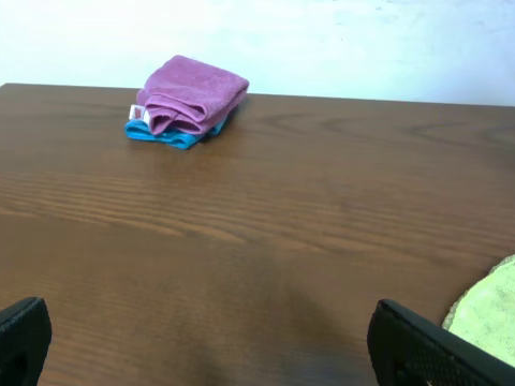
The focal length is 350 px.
the green cloth @ [510, 311] left or right of hand: right
TCP approach distance the green cloth @ [510, 311]: 124 mm
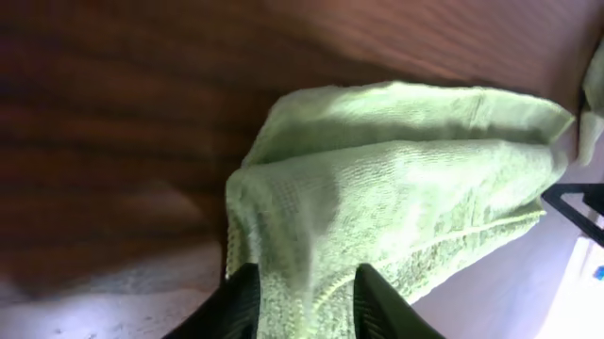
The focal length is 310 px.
the cloth @ [396, 188] left or right of hand: right
TCP approach distance the cloth @ [396, 188]: 45 mm
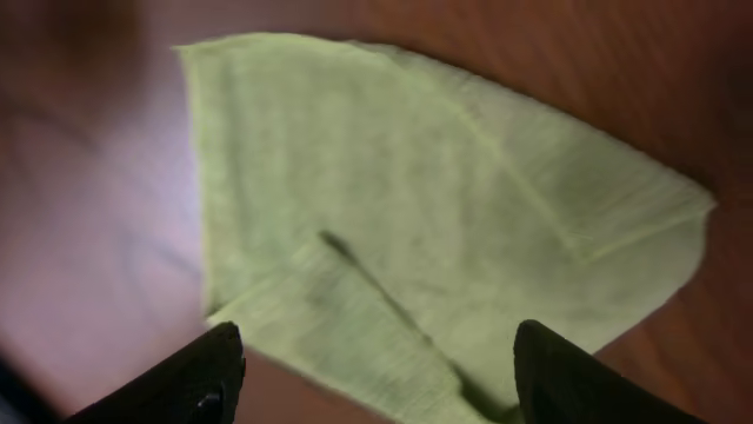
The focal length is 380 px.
the cloth @ [437, 201] left or right of hand: right
TCP approach distance the cloth @ [437, 201]: 141 mm
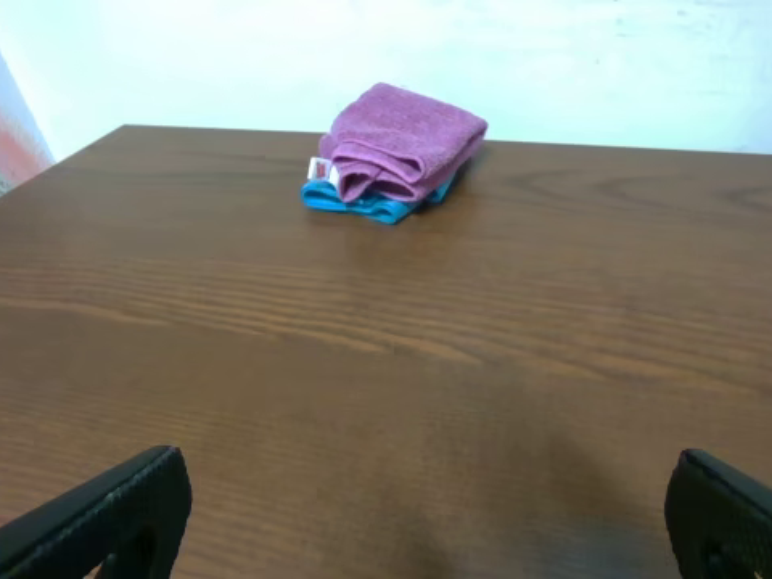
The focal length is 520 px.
the blue cloth @ [340, 203] left or right of hand: left
TCP approach distance the blue cloth @ [340, 203]: 391 mm
